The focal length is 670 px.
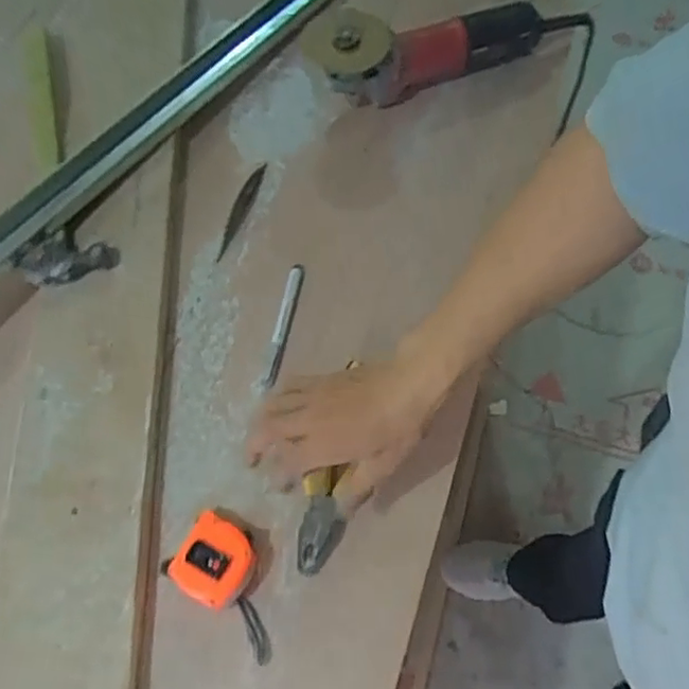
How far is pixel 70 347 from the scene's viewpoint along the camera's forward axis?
0.622m

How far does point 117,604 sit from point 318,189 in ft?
1.433

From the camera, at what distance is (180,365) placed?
0.650m

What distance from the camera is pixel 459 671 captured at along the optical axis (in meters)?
1.209

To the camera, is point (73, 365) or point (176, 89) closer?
point (73, 365)

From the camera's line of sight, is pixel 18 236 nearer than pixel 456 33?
Yes

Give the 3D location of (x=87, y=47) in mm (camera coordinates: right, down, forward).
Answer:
(-322, -373, 833)

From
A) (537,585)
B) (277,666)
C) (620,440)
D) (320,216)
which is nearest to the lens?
(277,666)

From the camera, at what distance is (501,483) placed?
4.377ft

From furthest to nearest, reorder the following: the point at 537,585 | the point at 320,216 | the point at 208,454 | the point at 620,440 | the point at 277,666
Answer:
the point at 620,440, the point at 537,585, the point at 320,216, the point at 208,454, the point at 277,666

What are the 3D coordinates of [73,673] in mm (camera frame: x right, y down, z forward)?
(-218, 265, 535)

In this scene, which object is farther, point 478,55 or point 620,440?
point 620,440

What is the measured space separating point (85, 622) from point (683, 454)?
0.471 m

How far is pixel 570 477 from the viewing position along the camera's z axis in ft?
4.314

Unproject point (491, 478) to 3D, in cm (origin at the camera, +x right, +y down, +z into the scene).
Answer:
(29.7, 27.1, 134.4)

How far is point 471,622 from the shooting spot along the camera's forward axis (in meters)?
1.230

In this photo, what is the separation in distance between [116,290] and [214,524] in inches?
9.57

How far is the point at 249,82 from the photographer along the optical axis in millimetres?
749

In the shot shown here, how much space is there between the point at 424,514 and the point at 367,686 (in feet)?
0.471

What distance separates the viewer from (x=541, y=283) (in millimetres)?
457

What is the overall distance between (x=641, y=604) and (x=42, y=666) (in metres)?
0.458

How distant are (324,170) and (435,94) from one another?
0.172 metres

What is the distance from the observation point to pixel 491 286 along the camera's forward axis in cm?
46.2
